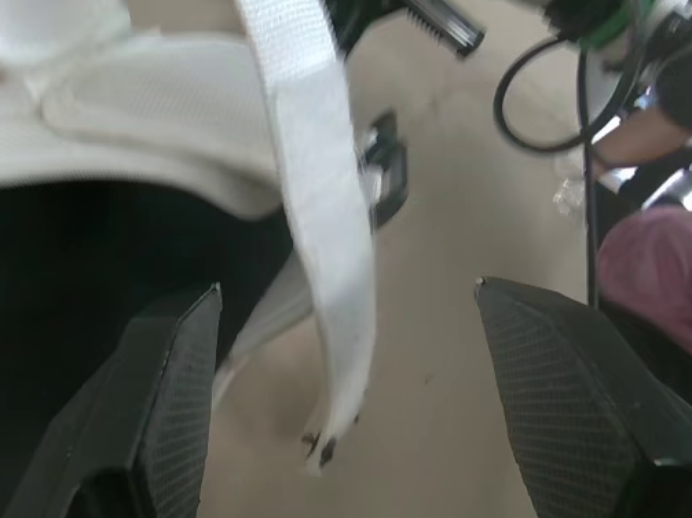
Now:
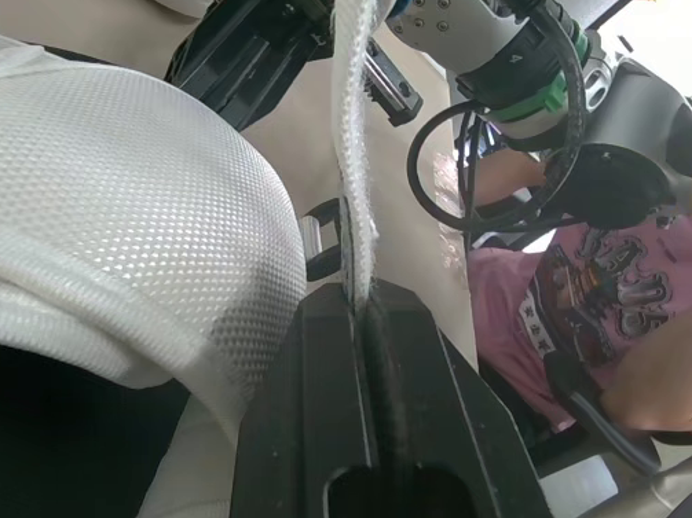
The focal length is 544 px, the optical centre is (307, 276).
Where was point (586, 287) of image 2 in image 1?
out of view
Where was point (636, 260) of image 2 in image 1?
out of view
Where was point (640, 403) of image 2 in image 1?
out of view
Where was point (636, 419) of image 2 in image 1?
out of view
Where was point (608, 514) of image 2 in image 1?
out of view
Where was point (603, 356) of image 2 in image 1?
out of view
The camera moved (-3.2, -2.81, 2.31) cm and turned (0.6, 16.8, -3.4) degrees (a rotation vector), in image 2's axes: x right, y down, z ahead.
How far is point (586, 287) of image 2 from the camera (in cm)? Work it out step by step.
Same point in image 1: out of view, so can't triangulate
Estimated depth ≈ 83.7 cm
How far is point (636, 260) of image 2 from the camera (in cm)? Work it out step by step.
Same point in image 1: out of view, so can't triangulate
Estimated depth ≈ 80.5 cm
